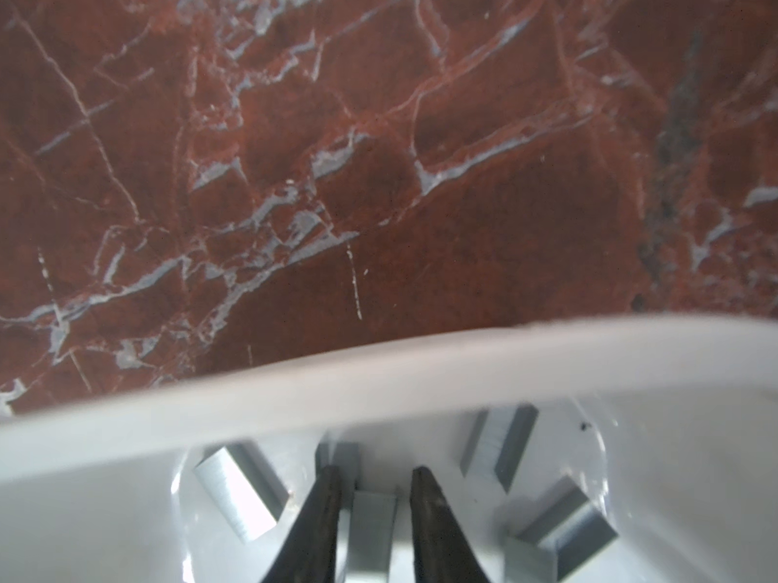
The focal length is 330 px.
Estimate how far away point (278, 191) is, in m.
0.096
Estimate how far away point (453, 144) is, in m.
0.092
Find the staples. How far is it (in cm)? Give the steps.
Location: (239, 498)
Edge pixels: (217, 447), (272, 527)
Span in pixels = sqrt((272 - 217)**2 + (527 - 447)**2) = 97 px
Physical span ~ 2.7 cm
Distance = focal length * physical span / span in pixels = 330 * 2.7 / 97 = 9.2 cm
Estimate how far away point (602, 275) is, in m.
0.093
